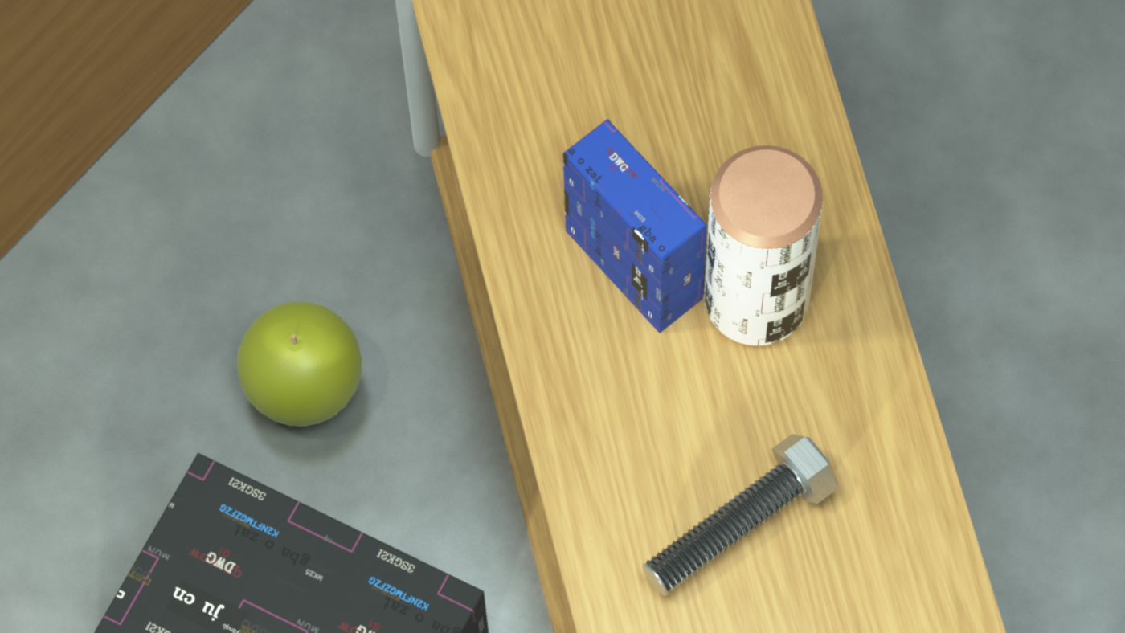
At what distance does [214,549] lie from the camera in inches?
73.00

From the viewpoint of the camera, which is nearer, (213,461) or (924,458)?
(924,458)

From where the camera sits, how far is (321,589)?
1.845 m

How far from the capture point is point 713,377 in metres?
1.776

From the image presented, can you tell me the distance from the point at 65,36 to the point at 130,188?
39.75 inches

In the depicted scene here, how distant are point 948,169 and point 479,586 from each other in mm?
364

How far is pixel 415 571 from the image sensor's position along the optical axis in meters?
1.848

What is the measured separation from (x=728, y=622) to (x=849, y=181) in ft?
0.800

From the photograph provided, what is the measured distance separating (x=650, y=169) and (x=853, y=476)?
0.187m

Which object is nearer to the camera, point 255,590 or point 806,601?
point 806,601

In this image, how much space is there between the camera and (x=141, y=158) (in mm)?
2043

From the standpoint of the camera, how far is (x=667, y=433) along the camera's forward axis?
1.766 metres

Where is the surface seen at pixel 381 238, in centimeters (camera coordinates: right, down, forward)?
(-10.3, -4.4, 202.2)

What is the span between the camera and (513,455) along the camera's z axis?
77.36 inches

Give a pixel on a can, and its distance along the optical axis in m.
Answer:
(762, 244), 1.660 m

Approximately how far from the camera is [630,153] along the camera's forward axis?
1716mm

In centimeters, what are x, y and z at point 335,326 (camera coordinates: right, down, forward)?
(-12.4, 0.5, 194.4)

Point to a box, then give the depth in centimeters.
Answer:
(634, 226), 170.1 centimeters
